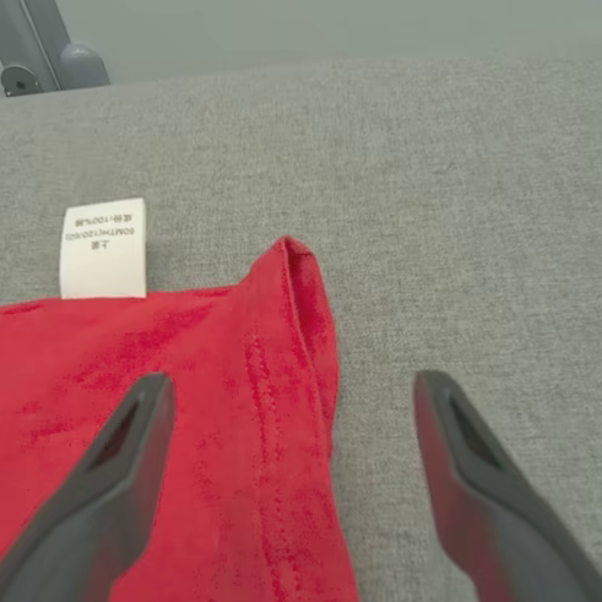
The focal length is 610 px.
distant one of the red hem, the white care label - The white care label
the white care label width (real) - 3 cm
